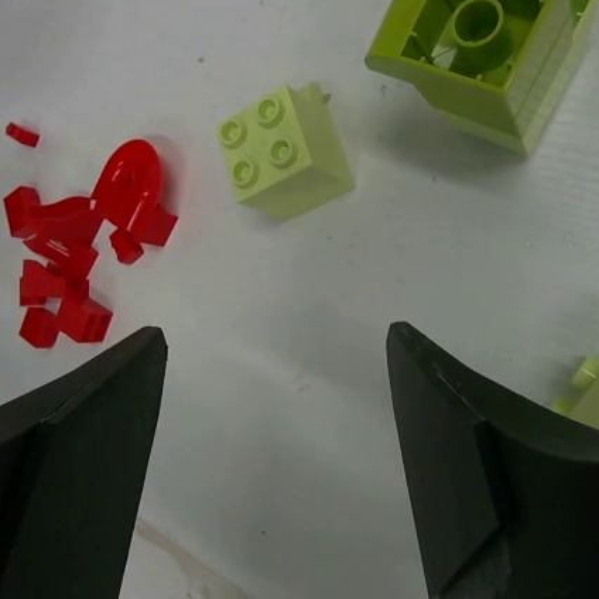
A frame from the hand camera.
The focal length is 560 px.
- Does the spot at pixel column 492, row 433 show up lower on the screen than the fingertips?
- Yes.
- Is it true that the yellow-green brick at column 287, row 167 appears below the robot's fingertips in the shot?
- No.
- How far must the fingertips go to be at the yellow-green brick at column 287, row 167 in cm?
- The fingertips are 6.3 cm from the yellow-green brick at column 287, row 167.
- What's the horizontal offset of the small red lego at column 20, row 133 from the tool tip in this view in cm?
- 14.3 cm to the left, roughly.
